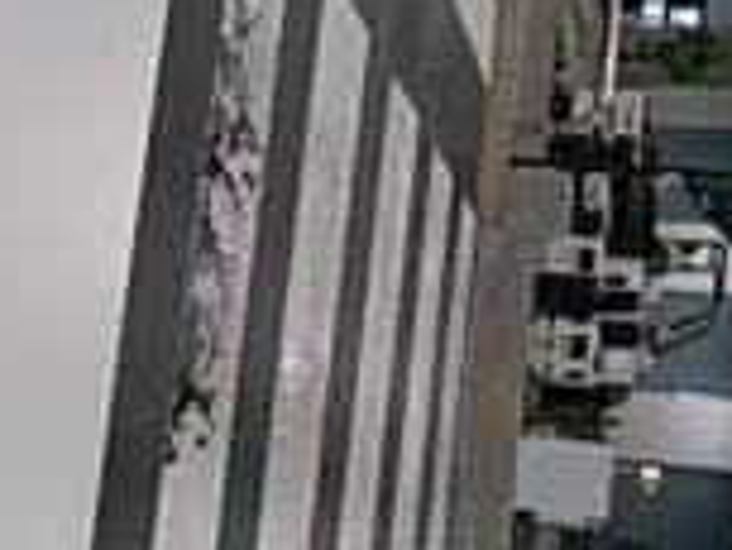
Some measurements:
[INFO] real distance pixel (543, 265) to pixel (179, 428): 700 cm
[INFO] pixel (198, 461) z-depth: 263 cm
[INFO] pixel (117, 504) depth estimate: 221 cm
[INFO] sensor-to-pixel (480, 102) distance: 650 cm
[INFO] camera distance pixel (533, 155) minus pixel (179, 428): 442 cm
[INFO] depth reading for pixel (222, 356): 275 cm
[INFO] pixel (543, 265) z-depth: 921 cm
